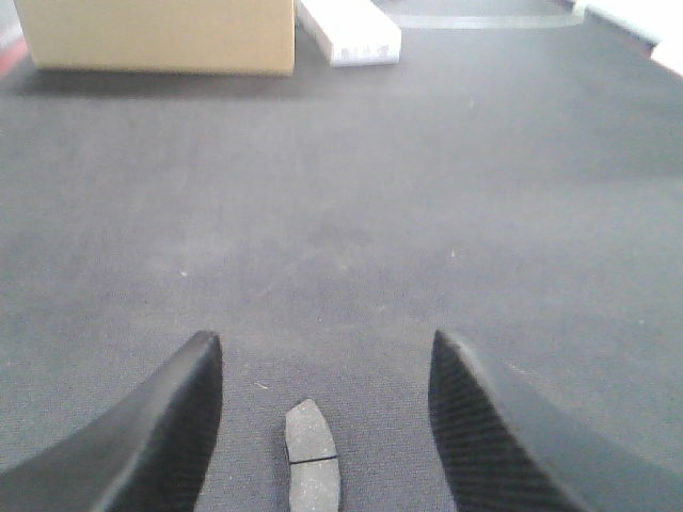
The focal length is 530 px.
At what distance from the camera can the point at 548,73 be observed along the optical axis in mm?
1025

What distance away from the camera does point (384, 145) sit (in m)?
0.762

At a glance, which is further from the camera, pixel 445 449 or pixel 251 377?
pixel 251 377

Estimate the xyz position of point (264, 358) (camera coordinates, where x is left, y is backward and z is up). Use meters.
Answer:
(0.054, -0.441, -0.106)

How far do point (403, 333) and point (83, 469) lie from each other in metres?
0.419

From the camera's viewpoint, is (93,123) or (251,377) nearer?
(251,377)

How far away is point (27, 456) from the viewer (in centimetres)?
36.5

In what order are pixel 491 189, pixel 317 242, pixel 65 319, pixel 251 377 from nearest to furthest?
pixel 251 377
pixel 65 319
pixel 317 242
pixel 491 189

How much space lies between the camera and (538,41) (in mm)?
1182

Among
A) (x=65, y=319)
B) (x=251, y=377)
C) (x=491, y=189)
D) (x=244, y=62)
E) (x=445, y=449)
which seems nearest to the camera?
(x=445, y=449)

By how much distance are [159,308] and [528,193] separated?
46.3 centimetres

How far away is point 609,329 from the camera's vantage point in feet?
1.582

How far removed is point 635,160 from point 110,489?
0.838 meters

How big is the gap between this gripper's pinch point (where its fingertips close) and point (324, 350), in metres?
0.337

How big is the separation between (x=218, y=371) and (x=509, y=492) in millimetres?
63

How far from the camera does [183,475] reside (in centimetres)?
8.8

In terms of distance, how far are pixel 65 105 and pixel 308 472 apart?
0.722 m

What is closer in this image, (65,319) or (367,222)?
(65,319)

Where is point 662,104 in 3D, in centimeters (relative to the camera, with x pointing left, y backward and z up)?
(-57.8, -92.1, 22.3)

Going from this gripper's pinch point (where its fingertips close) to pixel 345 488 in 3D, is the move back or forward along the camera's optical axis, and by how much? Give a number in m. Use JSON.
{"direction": "forward", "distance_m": 0.236}

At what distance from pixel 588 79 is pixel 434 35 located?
0.352 meters

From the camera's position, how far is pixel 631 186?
691 millimetres

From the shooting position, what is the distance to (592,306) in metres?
0.506

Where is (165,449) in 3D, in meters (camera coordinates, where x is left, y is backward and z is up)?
(0.024, -0.078, -0.032)

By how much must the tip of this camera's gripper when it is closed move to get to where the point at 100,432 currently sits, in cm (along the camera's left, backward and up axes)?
(3.3, 4.5, 0.2)

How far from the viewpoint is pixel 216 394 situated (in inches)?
4.38

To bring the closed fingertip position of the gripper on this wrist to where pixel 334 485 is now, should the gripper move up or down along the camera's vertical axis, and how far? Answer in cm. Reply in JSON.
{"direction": "down", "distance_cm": 13.4}
